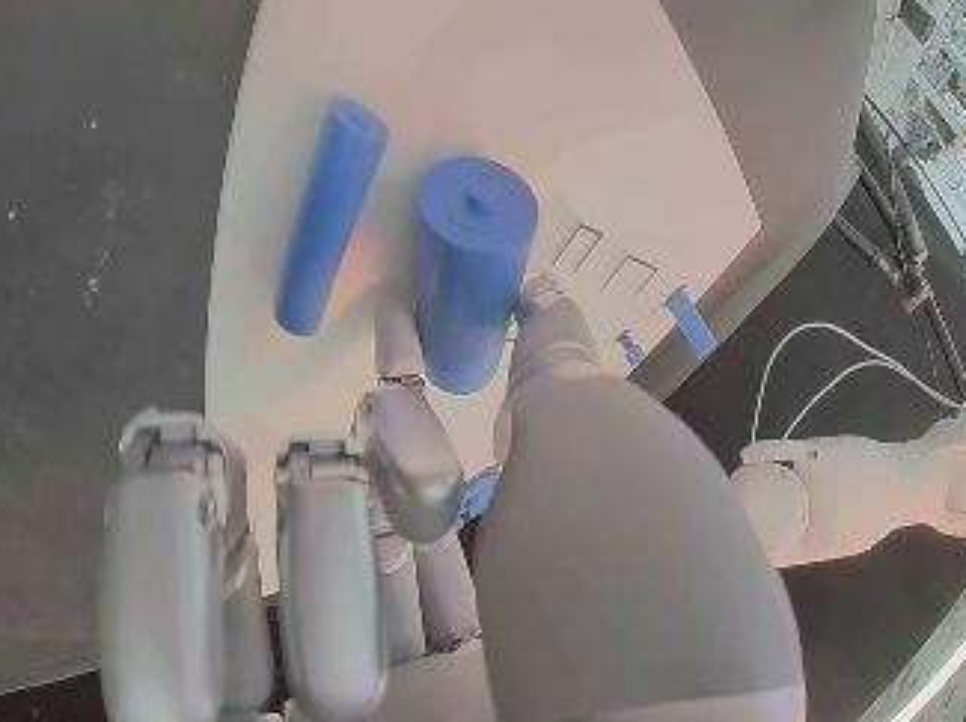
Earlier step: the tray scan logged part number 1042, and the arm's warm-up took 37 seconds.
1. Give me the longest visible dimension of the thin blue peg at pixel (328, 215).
Roughly 50 millimeters.
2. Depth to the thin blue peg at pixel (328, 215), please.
Roughly 81 millimeters.
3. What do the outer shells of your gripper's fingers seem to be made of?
Metal or hard plastic
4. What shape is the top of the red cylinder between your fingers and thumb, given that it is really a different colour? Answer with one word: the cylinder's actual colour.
Blue
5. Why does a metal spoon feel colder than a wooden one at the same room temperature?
Metal conducts heat away from your hand faster than wood does.
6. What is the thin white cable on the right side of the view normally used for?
A cable like that is normally used to carry power or signals between devices.
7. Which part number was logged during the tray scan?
Part number 1042
